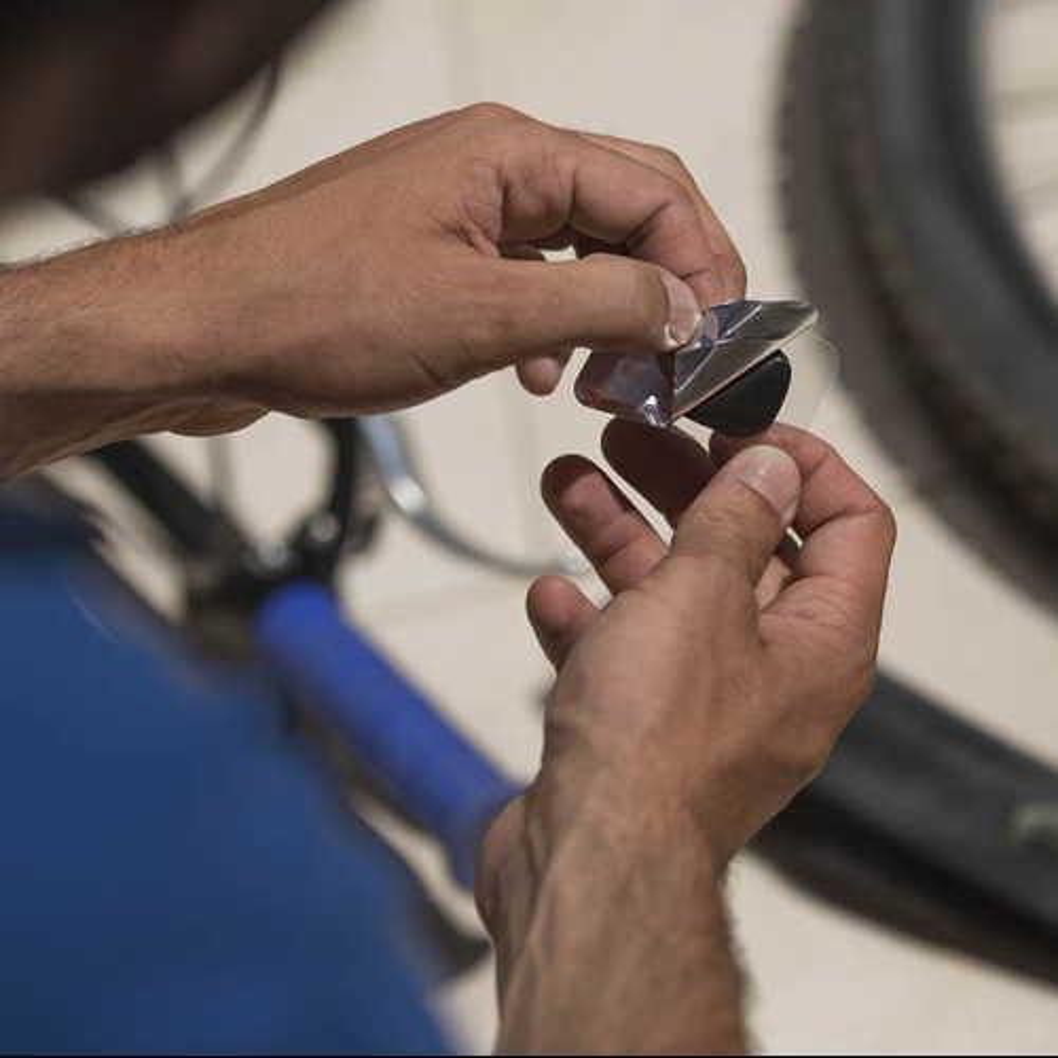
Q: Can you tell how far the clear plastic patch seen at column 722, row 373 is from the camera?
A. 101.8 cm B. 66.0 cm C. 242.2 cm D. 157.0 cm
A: B
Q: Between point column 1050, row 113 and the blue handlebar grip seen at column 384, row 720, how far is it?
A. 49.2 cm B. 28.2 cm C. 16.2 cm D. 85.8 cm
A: A
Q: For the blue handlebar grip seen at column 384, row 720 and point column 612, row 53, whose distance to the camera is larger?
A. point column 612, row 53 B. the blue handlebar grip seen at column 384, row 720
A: A
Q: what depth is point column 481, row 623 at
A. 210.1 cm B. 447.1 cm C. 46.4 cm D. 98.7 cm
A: D
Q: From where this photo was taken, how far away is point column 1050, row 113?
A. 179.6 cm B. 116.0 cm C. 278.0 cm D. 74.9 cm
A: B
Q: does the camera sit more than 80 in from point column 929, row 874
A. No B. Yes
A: A
